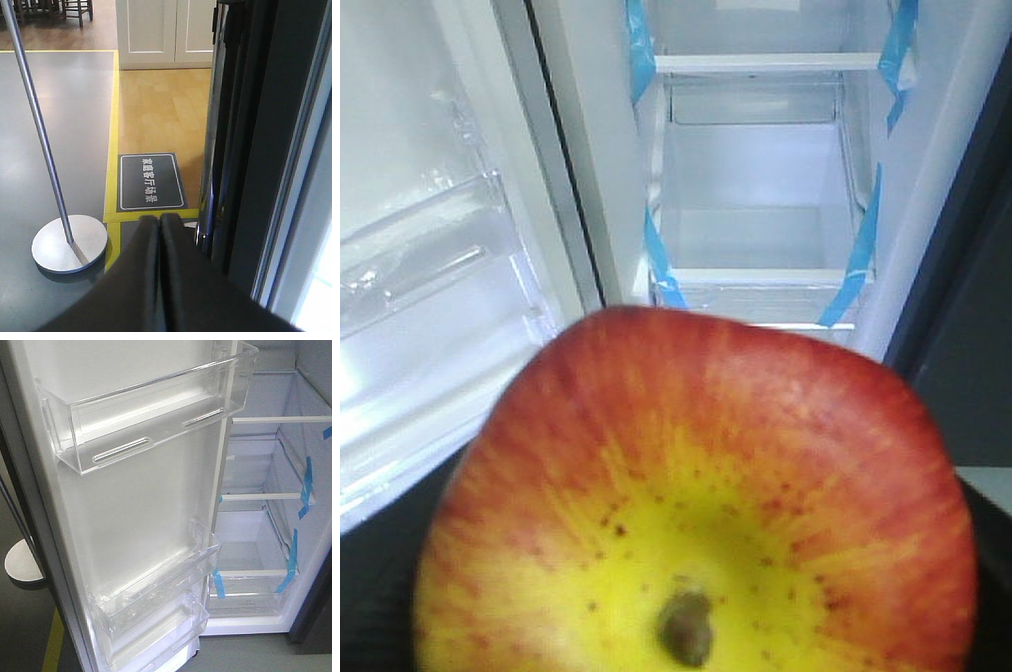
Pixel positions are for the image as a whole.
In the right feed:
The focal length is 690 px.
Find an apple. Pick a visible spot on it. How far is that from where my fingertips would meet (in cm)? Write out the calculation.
Where the fingertips would meet: at (699, 485), depth ≈ 12.0 cm
Apple: at (700, 489), depth ≈ 7.8 cm
Ahead = object depth - fingertip depth = 7.8 - 12.0 = -4.2 cm
Right of the fingertips ≈ 0.0 cm
Down from the fingertips ≈ -1.0 cm
Distance = √(ahead² + right² + down²) = √((-4.2)² + 0.0² + (-1.0)²) = 4.3 cm
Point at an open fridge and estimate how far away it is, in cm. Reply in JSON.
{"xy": [755, 168], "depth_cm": 122.3}
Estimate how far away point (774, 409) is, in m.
0.080
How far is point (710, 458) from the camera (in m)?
0.079
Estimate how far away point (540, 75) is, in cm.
52.2
